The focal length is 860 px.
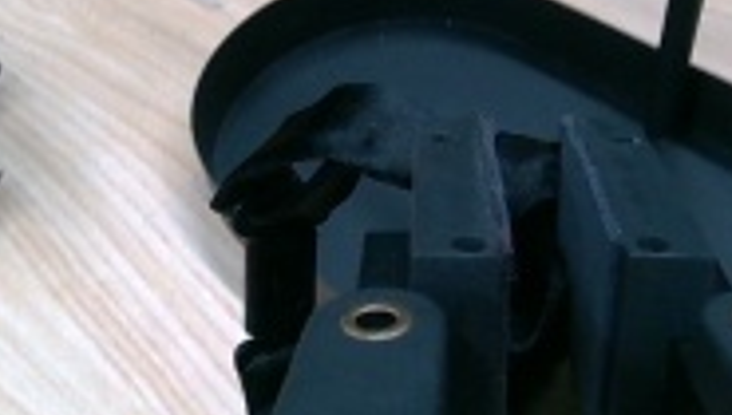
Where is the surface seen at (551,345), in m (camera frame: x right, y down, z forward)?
(0.021, 0.015, 0.095)

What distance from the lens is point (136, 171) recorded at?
0.341 metres

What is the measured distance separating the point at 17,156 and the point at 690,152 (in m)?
0.262

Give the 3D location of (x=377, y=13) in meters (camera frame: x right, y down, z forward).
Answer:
(0.006, -0.086, 0.379)

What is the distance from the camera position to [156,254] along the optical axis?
0.312 meters

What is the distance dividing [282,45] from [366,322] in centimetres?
30.6

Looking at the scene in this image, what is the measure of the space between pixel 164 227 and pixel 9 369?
0.222 feet

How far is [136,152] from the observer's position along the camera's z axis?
34.8 cm

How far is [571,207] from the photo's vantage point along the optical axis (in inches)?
3.76

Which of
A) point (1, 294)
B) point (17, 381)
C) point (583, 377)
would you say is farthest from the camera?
point (1, 294)

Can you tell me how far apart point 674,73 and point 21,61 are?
0.917 feet

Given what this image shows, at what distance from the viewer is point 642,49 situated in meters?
0.313

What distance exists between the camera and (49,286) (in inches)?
12.13

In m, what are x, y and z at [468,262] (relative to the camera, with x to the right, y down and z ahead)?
(0.009, 0.005, 0.077)

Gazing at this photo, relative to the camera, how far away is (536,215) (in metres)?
0.107

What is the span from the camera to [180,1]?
0.411 m

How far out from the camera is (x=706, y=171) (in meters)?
0.308

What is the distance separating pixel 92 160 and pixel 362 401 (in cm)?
30.5

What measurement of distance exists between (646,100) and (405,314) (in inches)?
10.54

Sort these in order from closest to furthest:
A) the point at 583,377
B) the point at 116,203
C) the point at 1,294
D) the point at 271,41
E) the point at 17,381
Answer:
1. the point at 583,377
2. the point at 17,381
3. the point at 1,294
4. the point at 116,203
5. the point at 271,41

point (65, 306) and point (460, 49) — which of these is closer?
point (65, 306)

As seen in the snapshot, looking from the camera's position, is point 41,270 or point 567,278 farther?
point 41,270

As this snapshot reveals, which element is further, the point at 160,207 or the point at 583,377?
the point at 160,207
